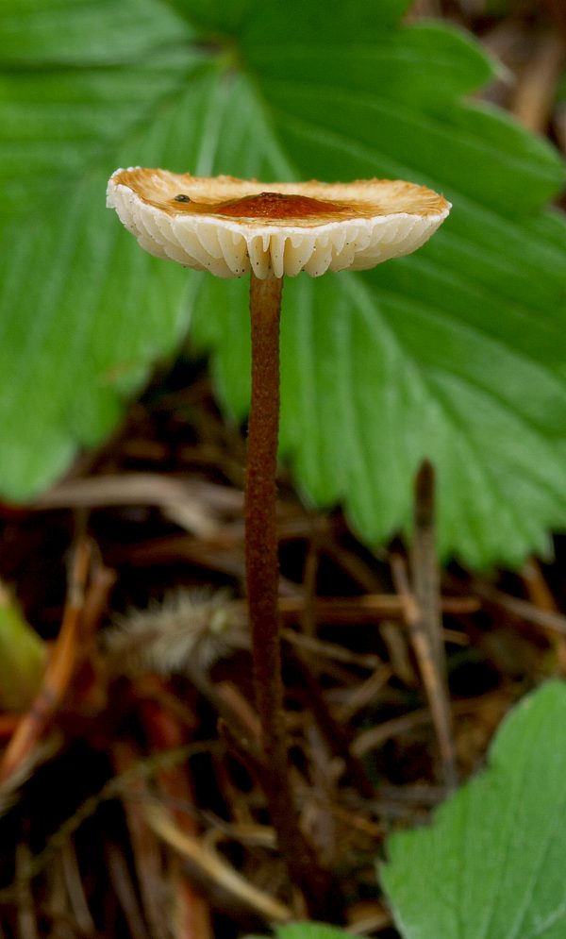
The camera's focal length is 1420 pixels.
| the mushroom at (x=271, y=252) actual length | 5.0 centimetres |
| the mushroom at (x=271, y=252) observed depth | 9.4 centimetres |
